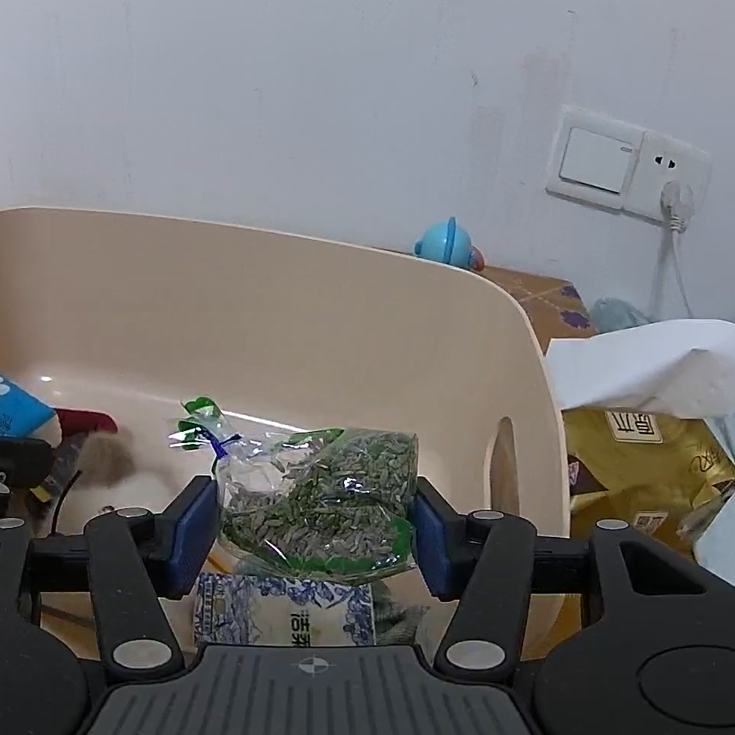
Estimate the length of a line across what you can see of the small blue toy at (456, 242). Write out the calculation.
Actual size ≈ 4.5 cm
Edges: (423, 234), (475, 248)
Size in the image = √((475 - 423)² + (248 - 234)²) = 54 px
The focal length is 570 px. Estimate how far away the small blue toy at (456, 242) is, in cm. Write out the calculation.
Depth = focal length · actual size / size in the image = 570 · 4.5 / 54 = 47.5 cm
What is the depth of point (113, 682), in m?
0.054
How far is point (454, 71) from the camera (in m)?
0.447
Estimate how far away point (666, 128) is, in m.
0.441
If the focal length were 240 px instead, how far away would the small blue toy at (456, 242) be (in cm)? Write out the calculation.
Depth = focal length · actual size / size in the image = 240 · 4.5 / 54 = 20.0 cm
